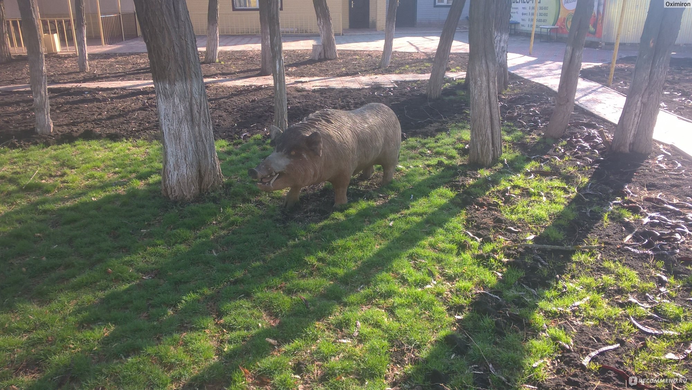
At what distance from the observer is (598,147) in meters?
8.01

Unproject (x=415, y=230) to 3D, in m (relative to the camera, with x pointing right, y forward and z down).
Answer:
(0.88, 5.44, 0.46)

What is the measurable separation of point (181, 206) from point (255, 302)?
247cm

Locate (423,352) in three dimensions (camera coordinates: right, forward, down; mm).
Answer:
(648, 3584, 1319)

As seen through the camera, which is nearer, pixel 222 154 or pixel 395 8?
pixel 222 154

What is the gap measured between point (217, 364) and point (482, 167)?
547cm

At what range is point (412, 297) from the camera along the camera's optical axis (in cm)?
425

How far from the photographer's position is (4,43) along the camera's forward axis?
1534cm

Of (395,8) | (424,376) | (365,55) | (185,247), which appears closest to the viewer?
(424,376)

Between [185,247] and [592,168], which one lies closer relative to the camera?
[185,247]

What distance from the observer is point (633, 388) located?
127 inches

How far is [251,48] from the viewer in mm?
19594

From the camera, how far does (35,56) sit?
8148 mm

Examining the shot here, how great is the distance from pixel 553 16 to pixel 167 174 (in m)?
23.2

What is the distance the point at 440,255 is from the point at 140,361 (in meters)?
3.20

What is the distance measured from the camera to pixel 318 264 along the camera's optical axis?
480 centimetres

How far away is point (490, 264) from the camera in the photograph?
189 inches

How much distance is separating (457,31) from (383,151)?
24.1m

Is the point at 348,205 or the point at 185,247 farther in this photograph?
the point at 348,205

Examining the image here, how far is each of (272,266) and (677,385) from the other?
370 cm

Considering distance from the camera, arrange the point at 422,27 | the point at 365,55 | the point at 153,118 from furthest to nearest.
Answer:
1. the point at 422,27
2. the point at 365,55
3. the point at 153,118

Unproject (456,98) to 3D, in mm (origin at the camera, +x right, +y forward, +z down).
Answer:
(2918, 11289, -2539)

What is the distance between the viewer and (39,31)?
8.39 meters
